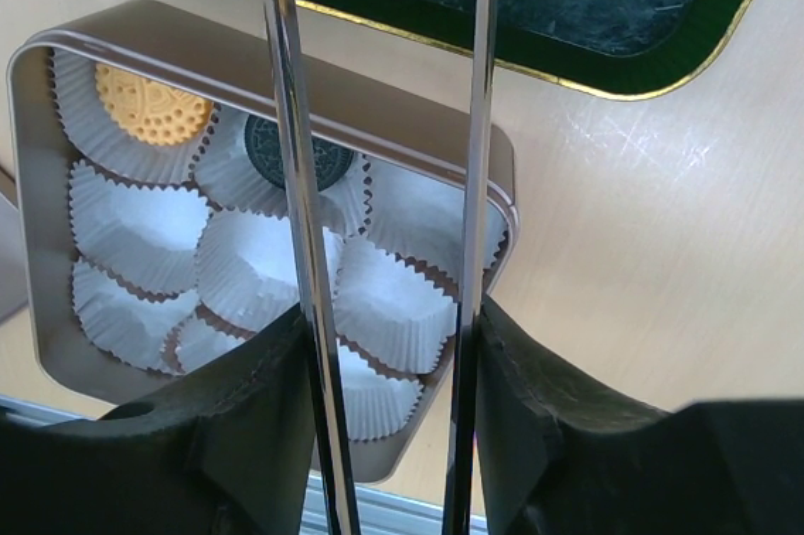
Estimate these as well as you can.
For an arm entering from the left edge of the camera's view, which of the orange cookie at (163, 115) or the paper cup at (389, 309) is first in line?
1) the orange cookie 2) the paper cup
=> 1) the orange cookie
Approaching the orange cookie to sweep it over to the paper cup: come at it from the left or right, in camera terms?
1) left 2) right
=> 1) left
Scanning the photo from top to bottom, which of the paper cup or the orange cookie would you reach last?
1) the orange cookie 2) the paper cup
=> 2) the paper cup
Picture a shutter sliding up over the image from the bottom. Which gets covered first: the orange cookie or the paper cup?
1) the paper cup 2) the orange cookie
=> 1) the paper cup
